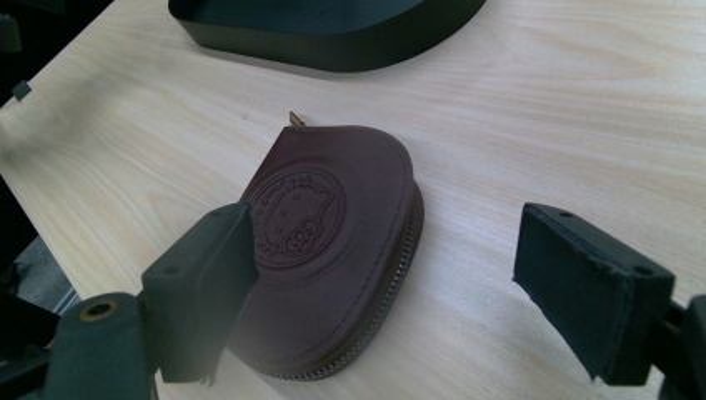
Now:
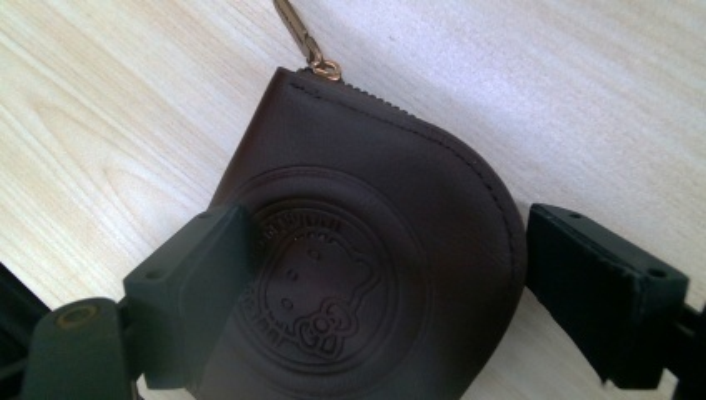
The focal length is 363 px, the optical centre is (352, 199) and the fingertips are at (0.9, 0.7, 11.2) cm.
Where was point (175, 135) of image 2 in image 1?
[227, 194]
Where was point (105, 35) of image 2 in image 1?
[201, 155]
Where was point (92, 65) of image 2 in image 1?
[191, 171]
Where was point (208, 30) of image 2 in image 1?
[257, 142]
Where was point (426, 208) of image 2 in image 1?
[358, 156]
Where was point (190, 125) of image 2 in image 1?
[236, 186]
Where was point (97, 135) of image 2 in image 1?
[181, 205]
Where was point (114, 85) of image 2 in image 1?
[199, 177]
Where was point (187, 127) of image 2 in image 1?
[234, 187]
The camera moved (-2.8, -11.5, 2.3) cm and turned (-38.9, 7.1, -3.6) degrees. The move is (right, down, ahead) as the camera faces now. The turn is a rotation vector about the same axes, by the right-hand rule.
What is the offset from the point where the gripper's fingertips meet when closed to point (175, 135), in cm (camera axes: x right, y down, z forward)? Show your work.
In image 1: (227, 194)
Lens distortion: small
Corrected for the turn = (227, 194) rotated by (38.9, -7.1, 3.6) degrees = (132, -129)
Shift in y = -129 - 135 = -264 px
Pixels from centre = -129 - 199 = -328 px
Depth = (focal length * move down - pixels from centre * move ahead) / shift = (363 * (-11.5) - (-328) * 2.3) / (-264) = (-4174.5 - (-754.4)) / (-264) = -3420.1 / (-264) = 13.0 cm
Right of the camera = (x - centre x) * depth / focal length = (175 - 352) * 13.0 / 363 = -6.3 cm
Down from the camera = (y - centre y) * depth / focal length = (135 - 199) * 13.0 / 363 = -2.3 cm
From the fingertips = (right, down, depth) - fingertips = (-6.3, -2.3, 13.0) - (0.9, 0.7, 11.2) = (-7.2, -3.0, 1.8) cm
Between the fingers? no
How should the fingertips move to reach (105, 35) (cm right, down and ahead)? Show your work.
In image 1: (201, 155)
Lens distortion: small
Corrected for the turn = (201, 155) rotated by (38.9, -7.1, 3.6) degrees = (72, -216)
Shift in y = -216 - 35 = -251 px
Pixels from centre = -216 - 199 = -415 px
Depth = (focal length * move down - pixels from centre * move ahead) / shift = (363 * (-11.5) - (-415) * 2.3) / (-251) = (-4174.5 - (-954.5)) / (-251) = -3220 / (-251) = 12.8 cm
Right of the camera = (x - centre x) * depth / focal length = (105 - 352) * 12.8 / 363 = -8.7 cm
Down from the camera = (y - centre y) * depth / focal length = (35 - 199) * 12.8 / 363 = -5.8 cm
From the fingertips = (right, down, depth) - fingertips = (-8.7, -5.8, 12.8) - (0.9, 0.7, 11.2) = (-9.6, -6.5, 1.6) cm
Between the fingers? no
